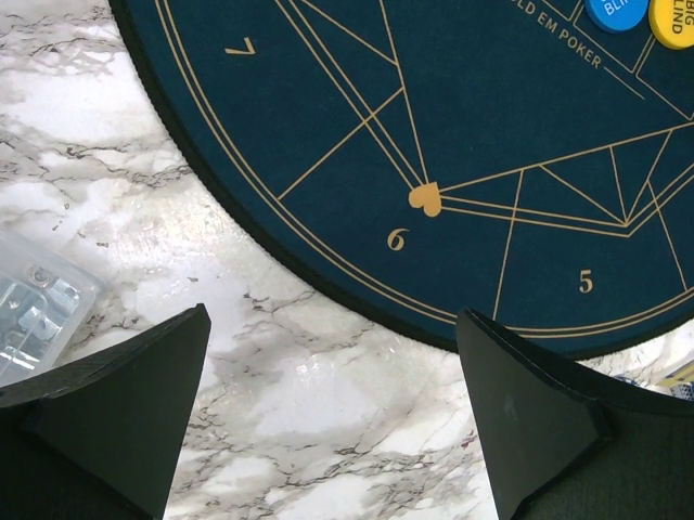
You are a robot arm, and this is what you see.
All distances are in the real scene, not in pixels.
From point [398, 408] to point [390, 472] it is 45 mm.
Point [427, 196] appears at a camera distance of 281 mm.
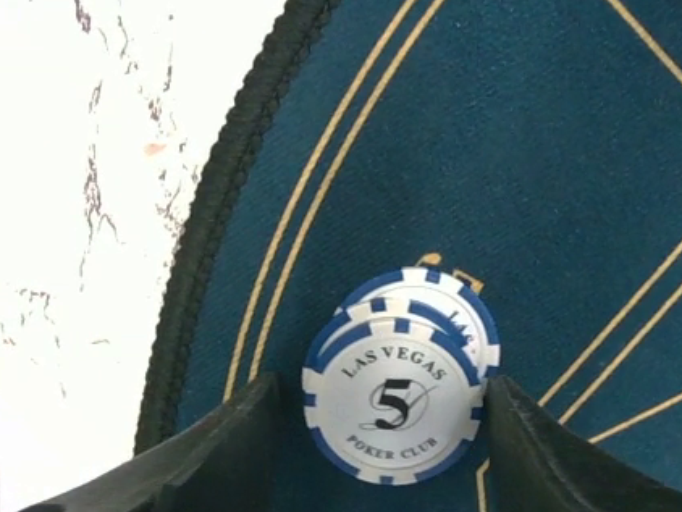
From point [521, 385] to point [362, 433] it is 40 mm.
Point [362, 433] appears at a camera distance of 139 mm.
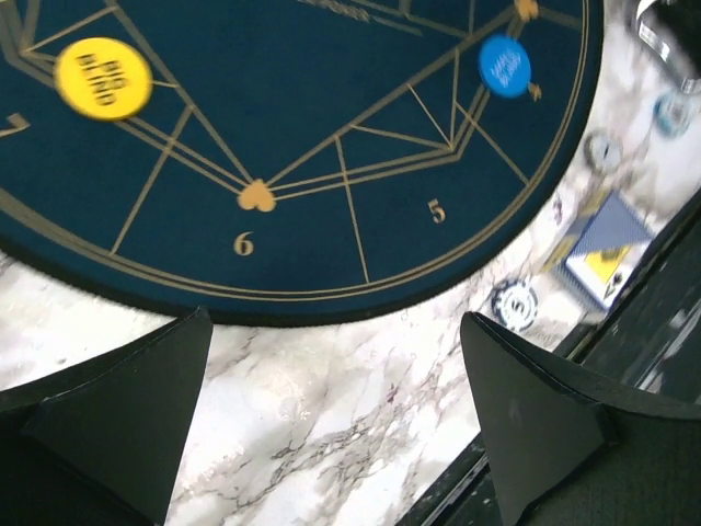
From point [231, 339] to point [577, 179] it is 330 mm.
Point [375, 55] appears at a camera distance of 326 mm.
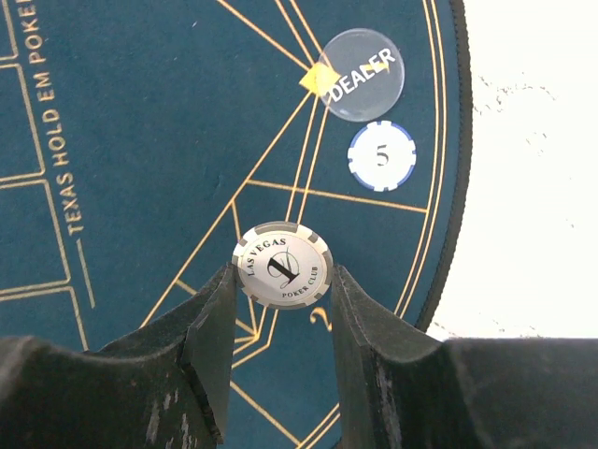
From point [377, 113] to point [228, 20] it is 98 mm.
Point [47, 119] appears at a camera distance of 201 mm.
